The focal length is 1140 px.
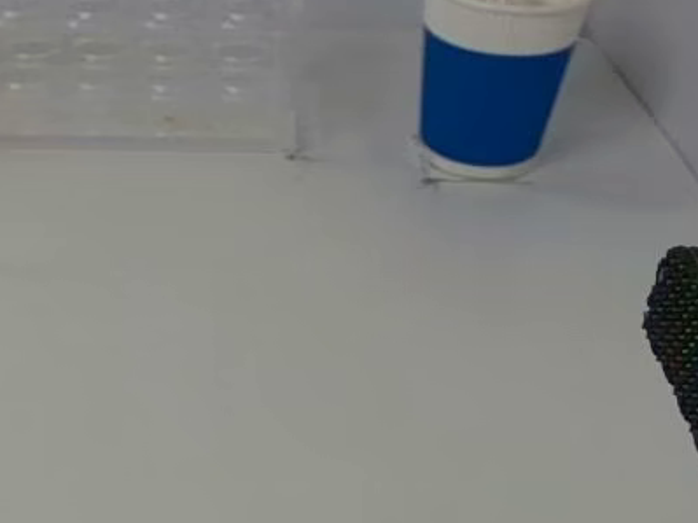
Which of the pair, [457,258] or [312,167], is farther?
[312,167]

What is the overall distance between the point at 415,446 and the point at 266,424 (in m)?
0.053

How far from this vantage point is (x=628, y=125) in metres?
0.645

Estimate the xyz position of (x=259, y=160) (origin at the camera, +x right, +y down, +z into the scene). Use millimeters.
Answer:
(-46, -50, 573)

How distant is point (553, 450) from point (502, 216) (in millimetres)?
160

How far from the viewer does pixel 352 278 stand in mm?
495

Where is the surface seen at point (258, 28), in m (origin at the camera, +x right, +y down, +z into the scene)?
(-0.050, -0.122, 0.612)

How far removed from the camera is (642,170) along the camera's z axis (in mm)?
604

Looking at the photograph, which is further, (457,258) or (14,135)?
(14,135)

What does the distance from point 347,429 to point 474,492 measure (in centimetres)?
5.0

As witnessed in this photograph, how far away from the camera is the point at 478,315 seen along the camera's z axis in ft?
1.585

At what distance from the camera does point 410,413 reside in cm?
42.6

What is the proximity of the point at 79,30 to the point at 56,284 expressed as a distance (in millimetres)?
240

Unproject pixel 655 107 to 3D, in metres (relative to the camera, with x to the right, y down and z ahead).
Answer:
(0.159, -0.081, 0.660)

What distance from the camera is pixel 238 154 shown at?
1.896 feet

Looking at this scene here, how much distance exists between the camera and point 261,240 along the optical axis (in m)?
0.514

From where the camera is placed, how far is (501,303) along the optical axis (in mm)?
492

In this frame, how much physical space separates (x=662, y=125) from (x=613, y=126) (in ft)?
0.084

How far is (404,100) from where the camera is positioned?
0.645m
